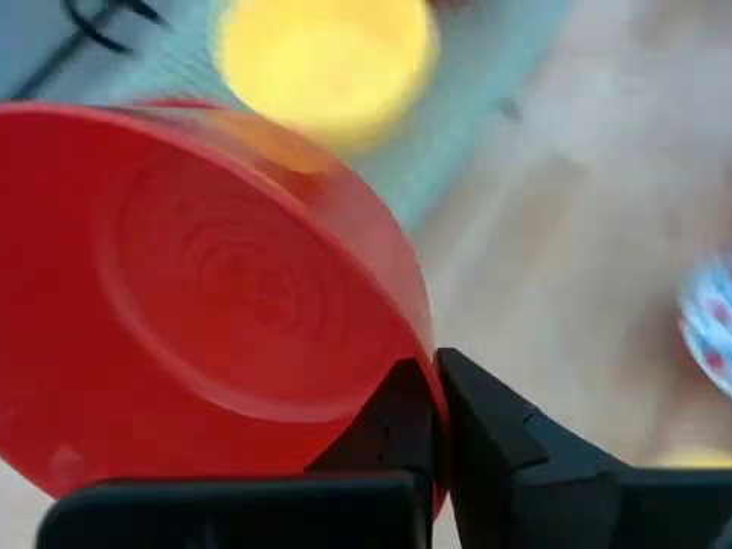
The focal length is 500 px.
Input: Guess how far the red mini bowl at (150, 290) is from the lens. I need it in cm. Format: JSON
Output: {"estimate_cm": 13.9}
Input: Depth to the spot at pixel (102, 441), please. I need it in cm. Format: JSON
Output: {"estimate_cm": 13.8}
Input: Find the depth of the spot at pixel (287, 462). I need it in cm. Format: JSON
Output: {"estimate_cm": 14.1}
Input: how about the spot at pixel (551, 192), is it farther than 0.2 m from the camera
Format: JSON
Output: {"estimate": true}
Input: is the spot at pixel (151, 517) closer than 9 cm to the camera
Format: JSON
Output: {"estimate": true}
